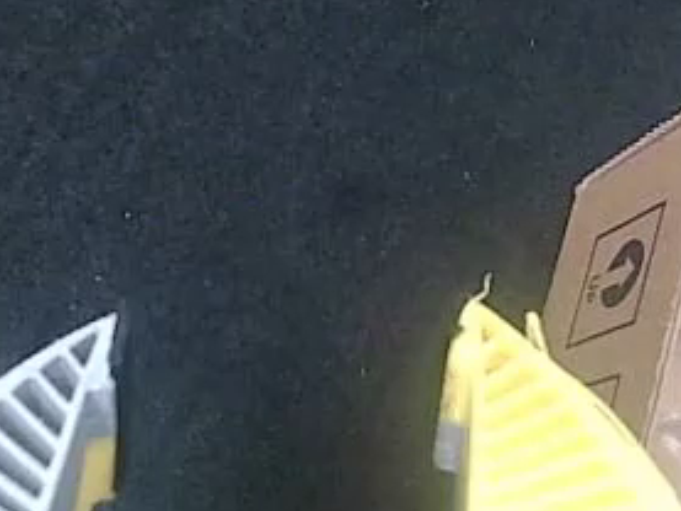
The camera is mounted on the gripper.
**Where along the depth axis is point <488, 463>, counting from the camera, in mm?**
approximately 111 mm

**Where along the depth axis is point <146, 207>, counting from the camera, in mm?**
approximately 197 mm

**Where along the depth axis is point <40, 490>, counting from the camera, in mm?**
approximately 100 mm

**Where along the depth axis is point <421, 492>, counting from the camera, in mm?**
approximately 199 mm

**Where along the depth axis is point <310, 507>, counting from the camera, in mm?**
approximately 193 mm

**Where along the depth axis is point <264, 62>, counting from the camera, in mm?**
approximately 211 mm

